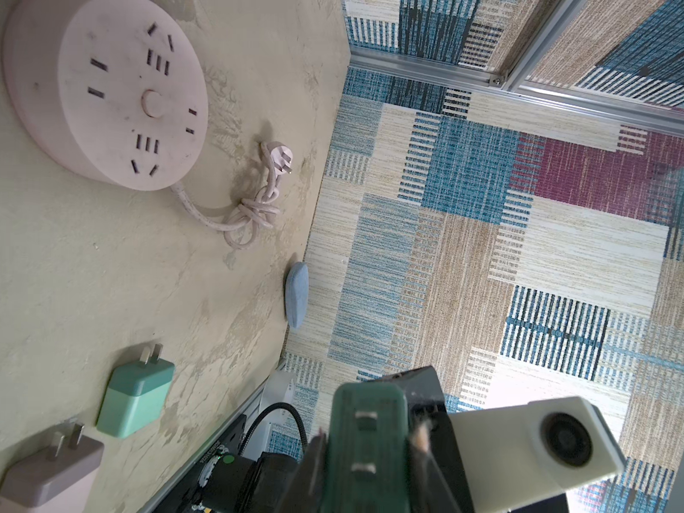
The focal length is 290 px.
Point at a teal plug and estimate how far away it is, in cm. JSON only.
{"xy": [140, 380], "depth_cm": 23.0}
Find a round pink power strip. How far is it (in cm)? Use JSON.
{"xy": [105, 75], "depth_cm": 14.5}
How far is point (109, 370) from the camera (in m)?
0.22
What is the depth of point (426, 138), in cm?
69.2
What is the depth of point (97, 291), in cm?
19.8
